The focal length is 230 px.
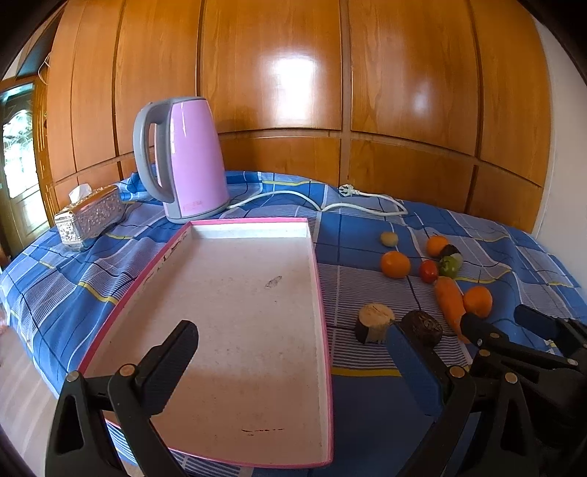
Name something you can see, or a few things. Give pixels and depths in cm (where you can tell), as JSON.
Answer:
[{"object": "shallow pink-rimmed tray", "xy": [237, 312], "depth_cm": 20.8}, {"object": "pink electric kettle", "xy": [194, 157], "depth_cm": 34.9}, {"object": "silver tissue box", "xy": [89, 217]}]

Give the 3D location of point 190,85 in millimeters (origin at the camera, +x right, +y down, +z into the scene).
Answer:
(-281, -473, 445)

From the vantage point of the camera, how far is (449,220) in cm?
43.4

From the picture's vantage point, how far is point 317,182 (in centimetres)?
52.7

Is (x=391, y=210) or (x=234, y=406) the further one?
(x=391, y=210)

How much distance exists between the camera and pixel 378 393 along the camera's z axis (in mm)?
136

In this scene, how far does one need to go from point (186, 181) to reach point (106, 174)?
2.036ft

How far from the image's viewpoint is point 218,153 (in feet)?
1.296

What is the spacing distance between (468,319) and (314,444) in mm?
137

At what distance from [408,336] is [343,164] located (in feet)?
1.701

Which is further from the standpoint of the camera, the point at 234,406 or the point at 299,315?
the point at 299,315

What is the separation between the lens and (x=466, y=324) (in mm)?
121

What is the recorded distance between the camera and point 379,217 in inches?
16.31

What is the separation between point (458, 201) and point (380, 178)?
25.1 centimetres

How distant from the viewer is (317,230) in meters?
0.367

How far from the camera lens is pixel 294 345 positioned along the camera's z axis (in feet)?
0.578

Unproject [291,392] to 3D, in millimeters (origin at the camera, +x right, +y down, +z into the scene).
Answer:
(0, 97, 139)

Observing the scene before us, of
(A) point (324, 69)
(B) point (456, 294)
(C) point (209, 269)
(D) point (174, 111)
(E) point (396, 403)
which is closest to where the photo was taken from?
(E) point (396, 403)
